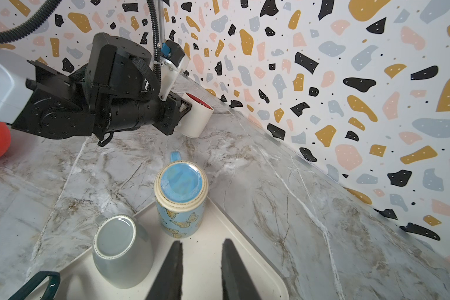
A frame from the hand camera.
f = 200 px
Break down the path from the hand to the tray at x=261, y=270 into its three gripper-frame parts. (Unit: cm) Format: JSON Count right and up and forward as positive. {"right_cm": 9.8, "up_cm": -25.1, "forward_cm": 14.5}
